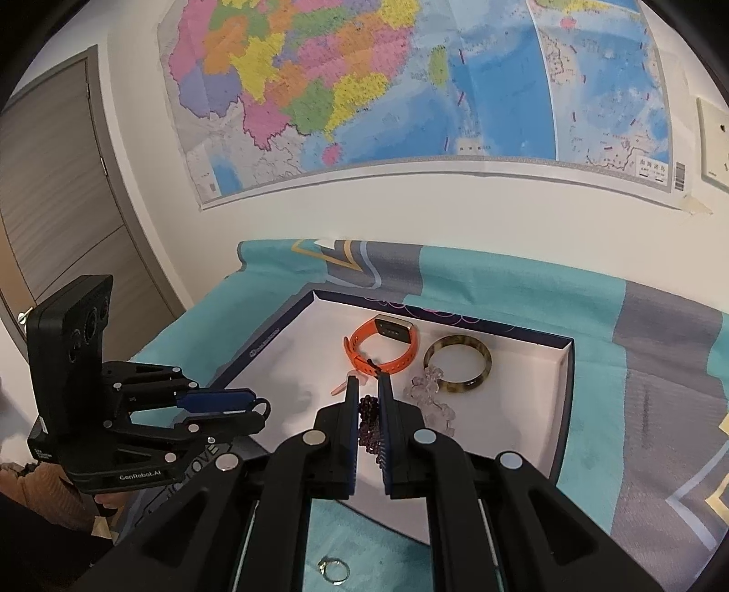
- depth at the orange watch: 27.3 cm
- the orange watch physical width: 6.8 cm
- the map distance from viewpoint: 29.7 cm
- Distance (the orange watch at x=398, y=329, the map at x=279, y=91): 37.8 cm
